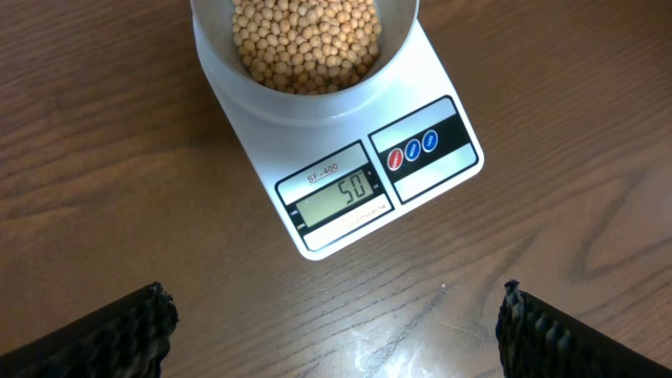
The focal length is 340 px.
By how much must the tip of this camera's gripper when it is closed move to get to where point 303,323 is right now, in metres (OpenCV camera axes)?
(-0.024, 0.064, 0.153)

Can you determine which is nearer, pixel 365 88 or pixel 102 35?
pixel 365 88

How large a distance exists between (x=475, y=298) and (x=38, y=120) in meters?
0.345

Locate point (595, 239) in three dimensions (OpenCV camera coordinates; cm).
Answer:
(20.7, 4.1, 27.1)

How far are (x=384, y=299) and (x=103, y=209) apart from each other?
0.213 metres

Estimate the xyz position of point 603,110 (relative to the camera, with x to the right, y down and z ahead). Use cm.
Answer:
(21.8, -6.5, 27.8)

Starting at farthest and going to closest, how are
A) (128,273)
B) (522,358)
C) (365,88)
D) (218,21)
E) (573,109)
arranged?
(573,109) → (128,273) → (365,88) → (218,21) → (522,358)

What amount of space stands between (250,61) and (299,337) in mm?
192

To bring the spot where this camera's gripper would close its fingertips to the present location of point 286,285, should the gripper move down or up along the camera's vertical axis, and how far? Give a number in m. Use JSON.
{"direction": "down", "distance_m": 0.036}

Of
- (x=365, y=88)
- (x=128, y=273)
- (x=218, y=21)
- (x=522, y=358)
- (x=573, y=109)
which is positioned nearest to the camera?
(x=522, y=358)

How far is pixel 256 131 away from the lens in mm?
229

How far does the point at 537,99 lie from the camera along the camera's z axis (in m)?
0.273

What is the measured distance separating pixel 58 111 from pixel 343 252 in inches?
9.00

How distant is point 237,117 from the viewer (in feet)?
0.749

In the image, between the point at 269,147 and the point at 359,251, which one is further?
the point at 359,251

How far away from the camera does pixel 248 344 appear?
244 mm

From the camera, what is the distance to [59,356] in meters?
0.060

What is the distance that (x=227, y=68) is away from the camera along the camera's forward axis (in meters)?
0.170

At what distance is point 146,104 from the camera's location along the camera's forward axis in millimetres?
247

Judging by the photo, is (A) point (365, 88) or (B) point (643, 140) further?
(B) point (643, 140)

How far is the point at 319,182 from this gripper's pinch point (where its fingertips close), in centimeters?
14.5

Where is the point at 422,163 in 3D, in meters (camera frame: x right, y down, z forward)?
(0.060, -0.019, 0.244)

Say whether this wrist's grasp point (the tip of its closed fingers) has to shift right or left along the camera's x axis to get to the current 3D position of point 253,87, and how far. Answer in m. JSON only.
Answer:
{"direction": "left", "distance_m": 0.043}

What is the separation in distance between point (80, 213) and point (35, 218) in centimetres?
3.0

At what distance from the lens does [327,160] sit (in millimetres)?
234

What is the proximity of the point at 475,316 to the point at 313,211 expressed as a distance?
5.86 inches

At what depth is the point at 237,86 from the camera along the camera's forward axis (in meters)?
0.188
